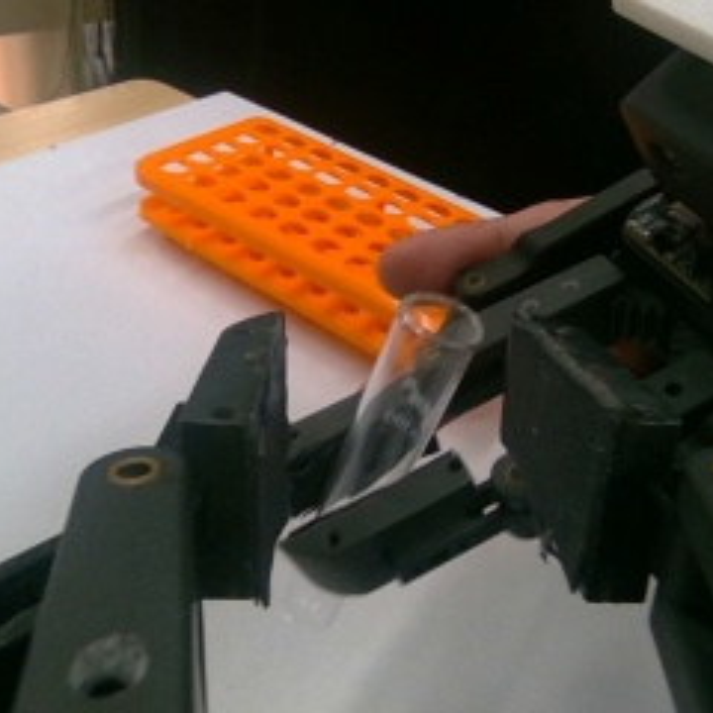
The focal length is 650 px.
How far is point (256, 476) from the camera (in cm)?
7.8
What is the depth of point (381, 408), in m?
0.117
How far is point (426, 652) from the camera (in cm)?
23.9
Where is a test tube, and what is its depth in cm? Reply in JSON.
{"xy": [435, 331], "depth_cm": 10.7}
